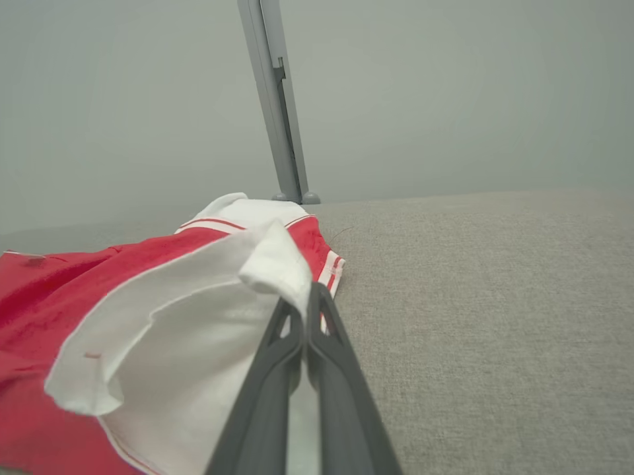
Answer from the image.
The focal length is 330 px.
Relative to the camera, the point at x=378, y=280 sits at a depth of 25.6 cm.
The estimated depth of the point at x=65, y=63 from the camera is 64.5 cm.
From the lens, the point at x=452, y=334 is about 20.6 cm away.
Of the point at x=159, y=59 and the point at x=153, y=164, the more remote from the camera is the point at x=153, y=164.
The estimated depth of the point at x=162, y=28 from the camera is 59.7 cm.
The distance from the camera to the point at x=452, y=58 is 56.2 cm.
